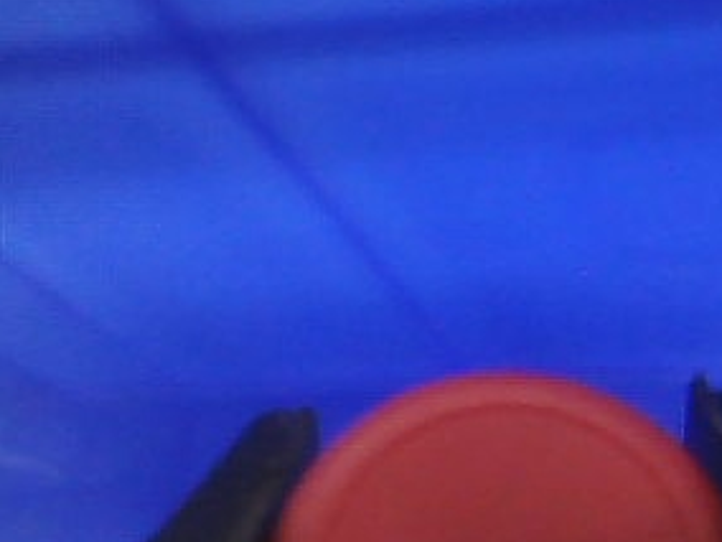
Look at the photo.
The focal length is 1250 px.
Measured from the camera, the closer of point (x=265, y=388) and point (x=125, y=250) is point (x=125, y=250).
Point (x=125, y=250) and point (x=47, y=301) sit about 3.3 centimetres from each other.
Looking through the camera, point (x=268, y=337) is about 24.6 centimetres away.
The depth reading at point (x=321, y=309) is 23.2 centimetres.
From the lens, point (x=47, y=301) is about 24.1 centimetres away.
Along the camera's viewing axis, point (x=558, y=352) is 24.0 centimetres out.
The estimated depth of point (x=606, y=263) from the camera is 20.3 centimetres.
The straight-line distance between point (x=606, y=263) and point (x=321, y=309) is 5.6 centimetres.
